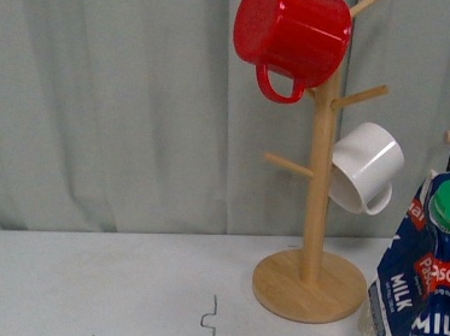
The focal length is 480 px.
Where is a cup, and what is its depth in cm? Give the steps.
Location: (292, 29)
Edge pixels: (235, 23), (340, 61)
Span in pixels = sqrt((340 - 235)^2 + (61 - 23)^2) = 112 px
Physical span ≈ 8.8 cm
Depth = focal length * physical span / span in pixels = 480 * 8.8 / 112 = 37.7 cm
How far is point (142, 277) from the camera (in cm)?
55.5
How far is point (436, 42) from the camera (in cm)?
47.5
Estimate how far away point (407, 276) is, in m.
0.34
